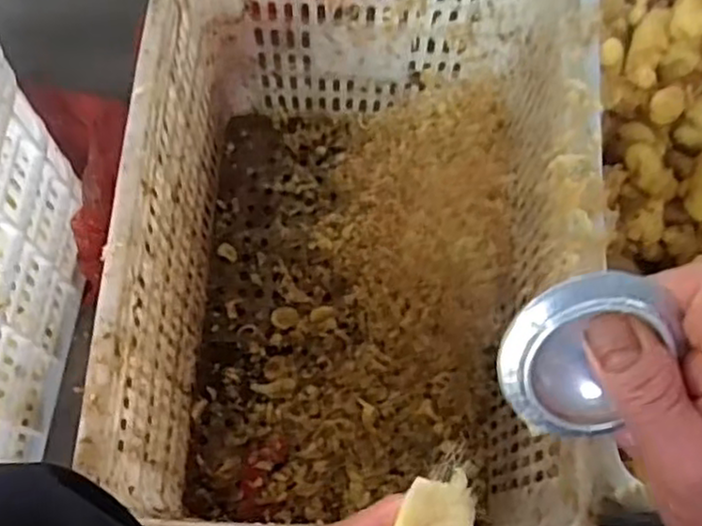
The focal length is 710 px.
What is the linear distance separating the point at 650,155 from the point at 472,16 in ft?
0.711

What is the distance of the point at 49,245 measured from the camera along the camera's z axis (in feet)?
2.361

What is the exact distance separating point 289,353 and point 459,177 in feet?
0.851

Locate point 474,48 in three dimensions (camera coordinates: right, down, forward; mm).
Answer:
(125, -218, 752)

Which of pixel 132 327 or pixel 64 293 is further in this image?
pixel 64 293

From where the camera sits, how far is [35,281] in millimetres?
698

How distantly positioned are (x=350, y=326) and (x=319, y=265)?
0.081m

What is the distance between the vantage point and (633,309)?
0.230 meters

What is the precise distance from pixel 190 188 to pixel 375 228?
0.693 feet

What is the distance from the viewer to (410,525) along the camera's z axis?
0.228 m

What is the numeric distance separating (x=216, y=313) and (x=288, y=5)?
1.082 feet

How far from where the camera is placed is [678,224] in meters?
0.650

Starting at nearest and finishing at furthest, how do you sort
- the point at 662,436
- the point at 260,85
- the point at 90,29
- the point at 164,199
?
1. the point at 662,436
2. the point at 164,199
3. the point at 260,85
4. the point at 90,29

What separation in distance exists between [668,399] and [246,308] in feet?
1.988

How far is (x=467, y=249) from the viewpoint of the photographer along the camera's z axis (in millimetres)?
723

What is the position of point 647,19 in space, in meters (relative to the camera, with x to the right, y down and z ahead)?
(0.251, -0.204, 0.628)

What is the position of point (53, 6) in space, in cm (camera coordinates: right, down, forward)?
(-40.1, -34.2, 96.9)

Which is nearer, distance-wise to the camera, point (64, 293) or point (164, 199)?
point (164, 199)

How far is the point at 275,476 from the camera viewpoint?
717 mm

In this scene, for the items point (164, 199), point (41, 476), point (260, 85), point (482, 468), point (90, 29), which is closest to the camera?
point (41, 476)

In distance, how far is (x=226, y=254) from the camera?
805 millimetres

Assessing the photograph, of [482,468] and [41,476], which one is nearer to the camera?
[41,476]

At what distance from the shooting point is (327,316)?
78.6cm
